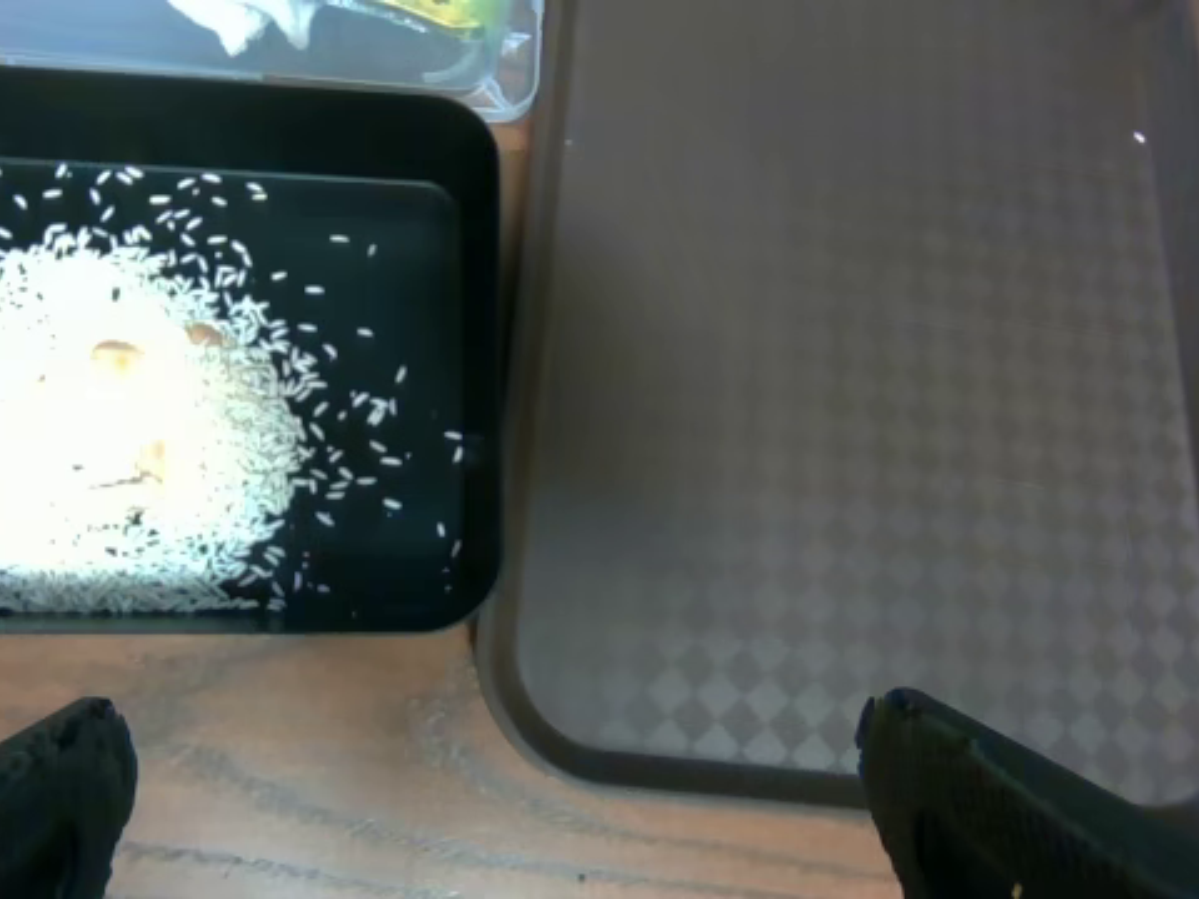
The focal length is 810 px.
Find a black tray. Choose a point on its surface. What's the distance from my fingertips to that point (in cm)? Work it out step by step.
Where the fingertips would meet: at (483, 739), depth ≈ 9.5 cm
Black tray: at (370, 163), depth ≈ 31.6 cm
Ahead = object depth − fingertip depth = 31.6 − 9.5 = 22.1 cm
Right of the fingertips ≈ -4.6 cm
Down from the fingertips ≈ -14.6 cm
Distance = √(ahead² + right² + down²) = √(22.1² + (-4.6)² + (-14.6)²) = 26.9 cm
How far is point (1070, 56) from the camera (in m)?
0.378
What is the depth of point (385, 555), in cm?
28.5
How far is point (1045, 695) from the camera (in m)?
0.299
